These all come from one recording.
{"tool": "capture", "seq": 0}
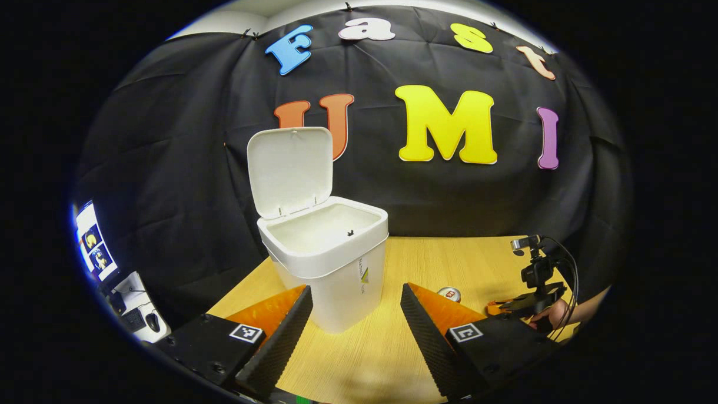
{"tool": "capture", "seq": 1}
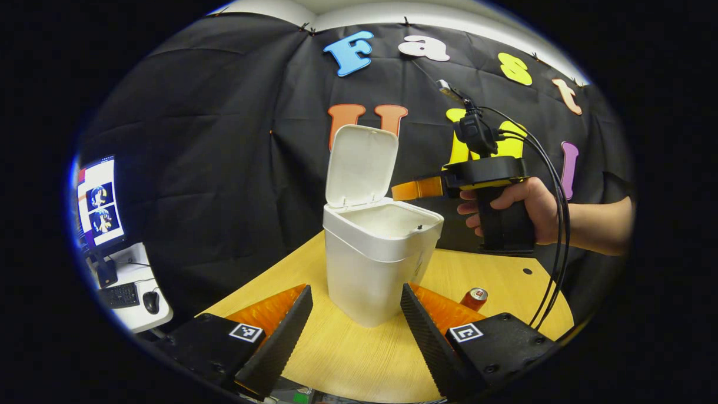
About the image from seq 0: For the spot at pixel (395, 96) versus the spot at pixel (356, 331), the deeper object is the spot at pixel (395, 96).
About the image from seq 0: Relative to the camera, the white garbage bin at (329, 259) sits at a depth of 23 cm.
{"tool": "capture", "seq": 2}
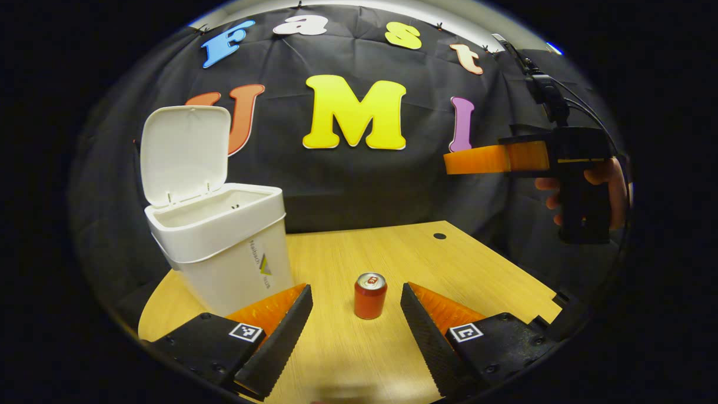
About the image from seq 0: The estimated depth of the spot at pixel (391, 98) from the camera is 52 cm.
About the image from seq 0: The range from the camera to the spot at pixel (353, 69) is 51 cm.
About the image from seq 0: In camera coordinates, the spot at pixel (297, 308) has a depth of 10 cm.
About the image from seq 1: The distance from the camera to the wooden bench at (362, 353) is 25 cm.
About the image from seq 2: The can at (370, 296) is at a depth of 29 cm.
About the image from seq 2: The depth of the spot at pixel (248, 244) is 21 cm.
